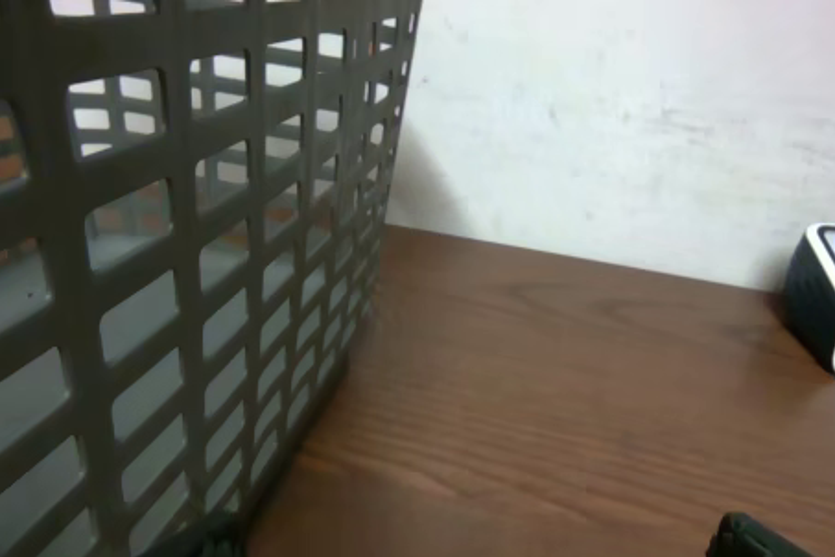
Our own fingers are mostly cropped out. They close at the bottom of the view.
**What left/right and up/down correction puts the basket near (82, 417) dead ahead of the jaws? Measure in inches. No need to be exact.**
Left by 3 inches, up by 0 inches.

